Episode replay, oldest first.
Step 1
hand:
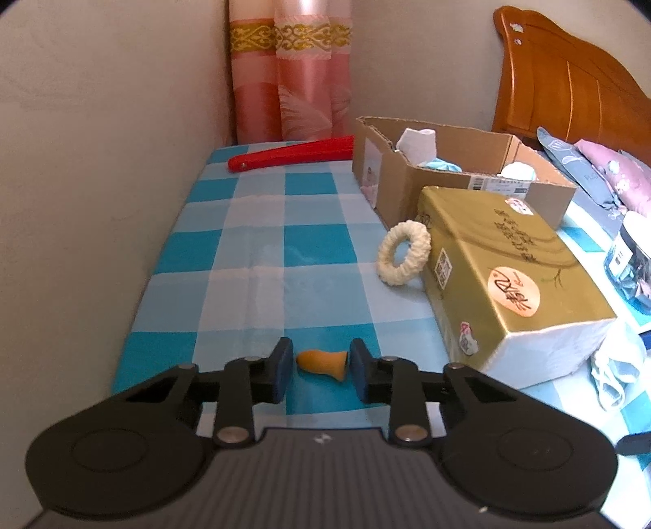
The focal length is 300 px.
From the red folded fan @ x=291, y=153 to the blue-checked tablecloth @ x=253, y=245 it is 0.181 m.
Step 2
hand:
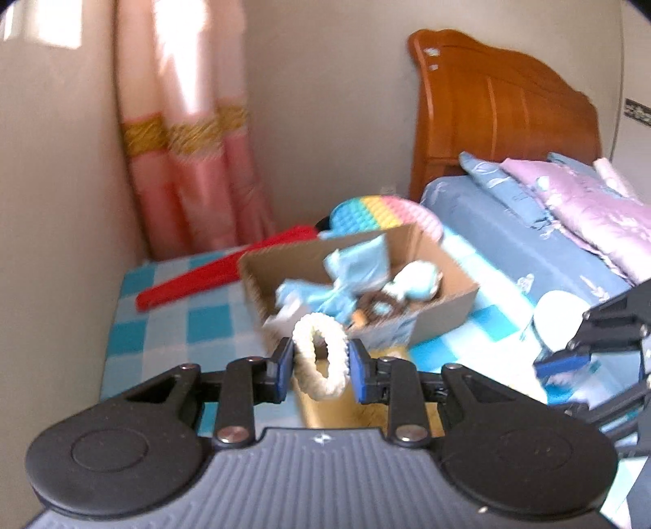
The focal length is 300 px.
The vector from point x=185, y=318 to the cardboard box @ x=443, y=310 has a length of 0.296 m.
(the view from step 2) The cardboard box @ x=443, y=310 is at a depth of 0.288 m.
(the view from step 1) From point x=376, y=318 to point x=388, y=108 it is 1.070 m.
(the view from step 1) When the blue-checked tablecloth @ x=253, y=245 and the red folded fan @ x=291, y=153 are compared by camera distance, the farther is the red folded fan.
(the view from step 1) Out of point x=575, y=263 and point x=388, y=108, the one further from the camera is point x=388, y=108.
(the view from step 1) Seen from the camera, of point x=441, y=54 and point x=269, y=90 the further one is point x=441, y=54.
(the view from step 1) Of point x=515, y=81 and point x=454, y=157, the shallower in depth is point x=454, y=157.
